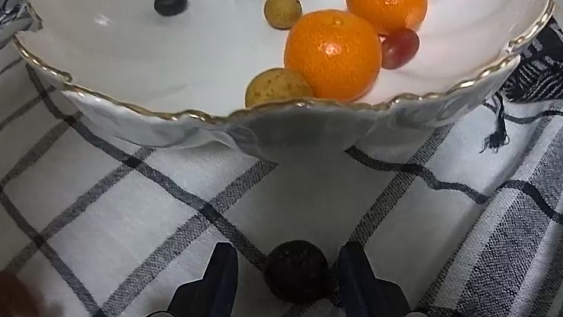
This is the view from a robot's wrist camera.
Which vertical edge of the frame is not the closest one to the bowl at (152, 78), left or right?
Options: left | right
right
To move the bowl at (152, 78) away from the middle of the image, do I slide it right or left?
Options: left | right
left
